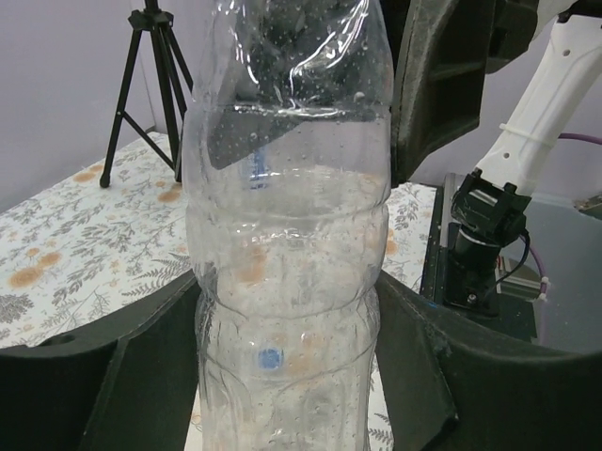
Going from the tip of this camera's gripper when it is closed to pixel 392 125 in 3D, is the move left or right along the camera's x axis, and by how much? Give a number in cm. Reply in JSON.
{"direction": "right", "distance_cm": 2.9}

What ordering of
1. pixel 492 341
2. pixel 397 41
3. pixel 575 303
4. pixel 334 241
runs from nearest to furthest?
pixel 492 341 → pixel 334 241 → pixel 397 41 → pixel 575 303

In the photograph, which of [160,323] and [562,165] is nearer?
[160,323]

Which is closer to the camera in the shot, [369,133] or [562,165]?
[369,133]

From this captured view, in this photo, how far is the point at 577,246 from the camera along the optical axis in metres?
0.609

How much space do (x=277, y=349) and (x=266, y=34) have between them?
0.265ft

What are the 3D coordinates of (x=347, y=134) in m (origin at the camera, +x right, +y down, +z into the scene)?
(0.013, -0.023, 0.091)

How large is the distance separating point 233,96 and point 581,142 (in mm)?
805

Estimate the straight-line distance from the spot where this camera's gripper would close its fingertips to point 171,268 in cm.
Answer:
42.9

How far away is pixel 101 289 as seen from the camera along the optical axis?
0.500 meters

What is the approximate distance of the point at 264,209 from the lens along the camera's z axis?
0.309ft

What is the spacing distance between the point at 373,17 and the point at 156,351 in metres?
0.099

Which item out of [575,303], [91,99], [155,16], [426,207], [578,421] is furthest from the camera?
[91,99]

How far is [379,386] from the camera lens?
399mm

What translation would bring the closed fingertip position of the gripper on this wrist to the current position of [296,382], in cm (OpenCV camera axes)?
(0.2, 2.6, -4.6)

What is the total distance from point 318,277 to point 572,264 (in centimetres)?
64.4

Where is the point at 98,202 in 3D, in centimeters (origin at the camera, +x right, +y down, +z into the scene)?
(-35.8, -4.9, 67.2)

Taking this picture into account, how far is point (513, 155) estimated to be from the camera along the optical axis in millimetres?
442

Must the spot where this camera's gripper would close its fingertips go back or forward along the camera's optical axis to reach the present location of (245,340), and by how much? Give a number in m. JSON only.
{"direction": "back", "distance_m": 0.048}

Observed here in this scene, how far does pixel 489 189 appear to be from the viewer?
18.26 inches

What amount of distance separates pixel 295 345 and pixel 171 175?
2.369ft

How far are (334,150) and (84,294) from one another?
508 millimetres

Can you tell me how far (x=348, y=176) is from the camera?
0.094m

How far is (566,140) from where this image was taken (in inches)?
26.60

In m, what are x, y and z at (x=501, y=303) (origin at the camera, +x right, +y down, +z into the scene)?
(0.285, 0.101, 0.500)

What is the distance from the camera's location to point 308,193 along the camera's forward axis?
93 mm

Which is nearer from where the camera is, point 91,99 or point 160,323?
point 160,323
